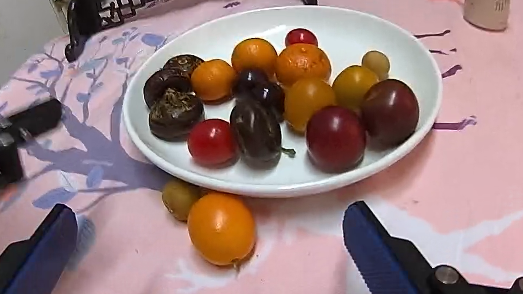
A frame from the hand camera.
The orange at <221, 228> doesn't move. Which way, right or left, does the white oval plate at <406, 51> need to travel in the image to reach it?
left

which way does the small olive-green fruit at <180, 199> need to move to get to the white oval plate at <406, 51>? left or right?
right

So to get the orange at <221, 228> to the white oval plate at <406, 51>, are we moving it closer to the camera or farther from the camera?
farther

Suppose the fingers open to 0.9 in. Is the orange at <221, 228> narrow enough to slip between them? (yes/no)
no

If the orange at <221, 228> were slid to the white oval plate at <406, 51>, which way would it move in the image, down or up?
up

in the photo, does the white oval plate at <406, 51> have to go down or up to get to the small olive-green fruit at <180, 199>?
down

